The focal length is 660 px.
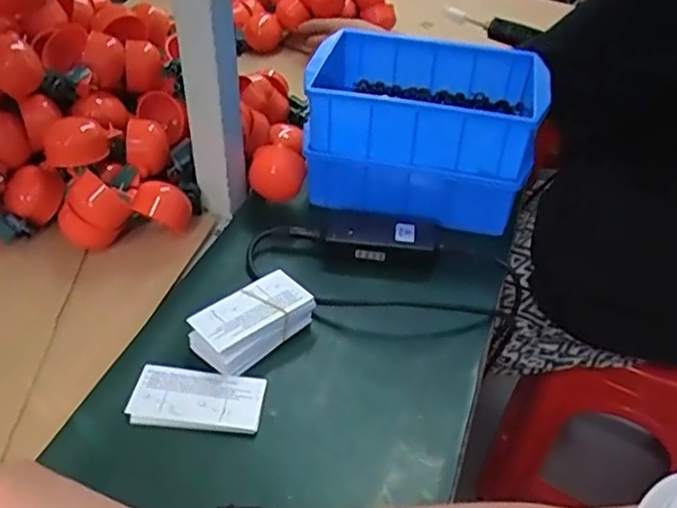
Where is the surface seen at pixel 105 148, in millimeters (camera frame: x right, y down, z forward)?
(-247, -112, 699)

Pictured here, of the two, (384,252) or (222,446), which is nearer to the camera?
(222,446)

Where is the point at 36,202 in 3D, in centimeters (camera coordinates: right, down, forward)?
(-31.8, -5.5, 69.3)

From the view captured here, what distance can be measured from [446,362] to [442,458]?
9.8 cm

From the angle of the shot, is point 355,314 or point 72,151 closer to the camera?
point 355,314

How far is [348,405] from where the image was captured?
0.55 metres

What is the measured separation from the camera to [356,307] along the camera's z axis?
2.011ft

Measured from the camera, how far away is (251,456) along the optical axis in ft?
1.72

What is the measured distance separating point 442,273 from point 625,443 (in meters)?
0.99

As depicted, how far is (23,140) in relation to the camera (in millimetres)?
697

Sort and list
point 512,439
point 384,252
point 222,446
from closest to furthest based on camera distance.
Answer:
point 222,446 < point 384,252 < point 512,439

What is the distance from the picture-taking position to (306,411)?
1.798 feet

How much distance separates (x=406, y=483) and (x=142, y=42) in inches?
22.88

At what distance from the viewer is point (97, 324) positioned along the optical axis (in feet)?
1.97

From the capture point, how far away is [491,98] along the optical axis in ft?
2.63

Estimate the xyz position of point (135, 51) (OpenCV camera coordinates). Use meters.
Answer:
(-0.239, -0.238, 0.773)

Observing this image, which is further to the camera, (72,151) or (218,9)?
(72,151)

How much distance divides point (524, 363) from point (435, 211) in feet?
1.29

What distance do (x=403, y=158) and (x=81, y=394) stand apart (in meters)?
0.39

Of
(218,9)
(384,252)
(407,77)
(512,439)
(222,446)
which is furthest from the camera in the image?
(512,439)

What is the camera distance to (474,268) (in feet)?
2.23

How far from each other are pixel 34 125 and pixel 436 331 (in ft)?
1.51

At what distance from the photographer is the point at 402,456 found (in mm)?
515
